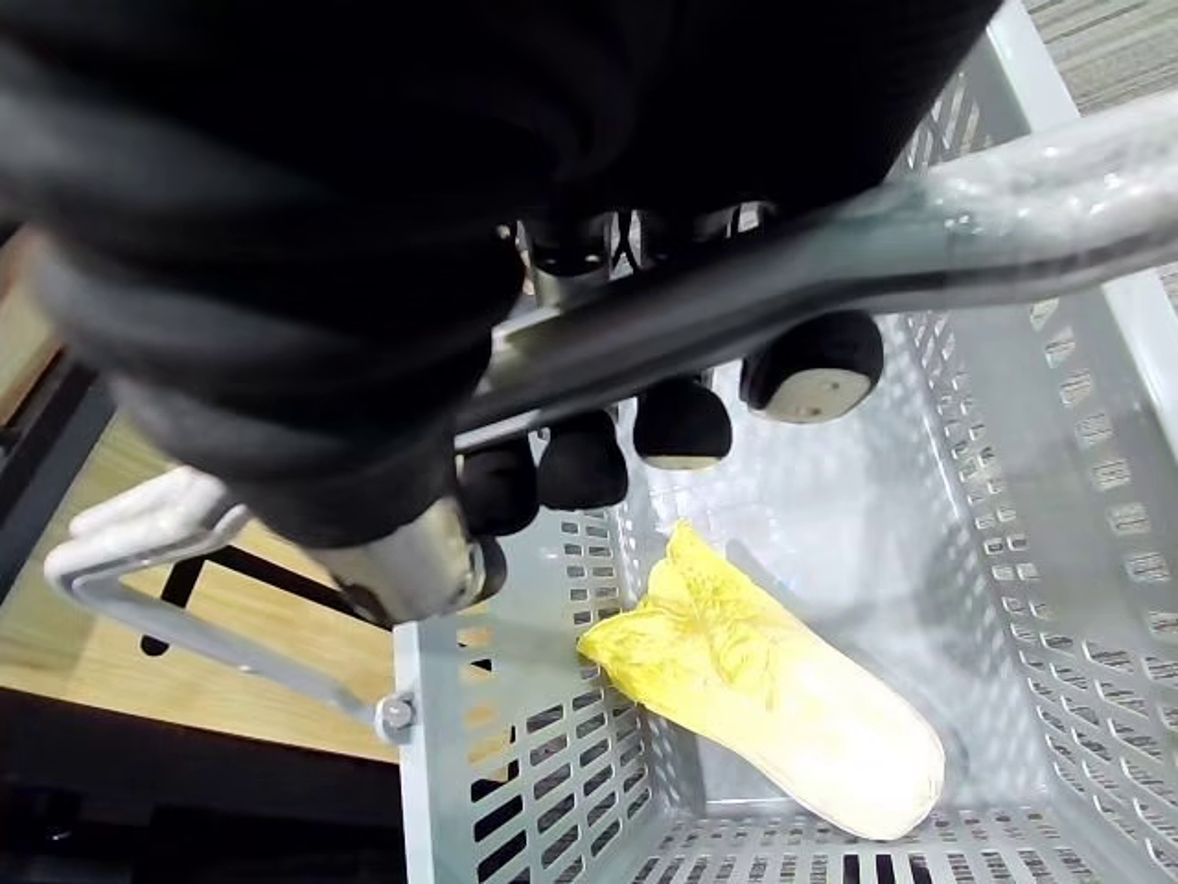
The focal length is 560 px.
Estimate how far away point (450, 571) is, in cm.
9.2
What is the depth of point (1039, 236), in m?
0.067
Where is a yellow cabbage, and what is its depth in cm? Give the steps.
Location: (773, 689)
Endpoints: (734, 750), (822, 641)
Span in the image = sqrt((822 - 734)^2 + (750 - 641)^2) = 140 px
Real span: about 7.2 cm
Depth = focal length * real span / span in the image = 560 * 7.2 / 140 = 28.8 cm
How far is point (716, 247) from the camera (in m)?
0.078
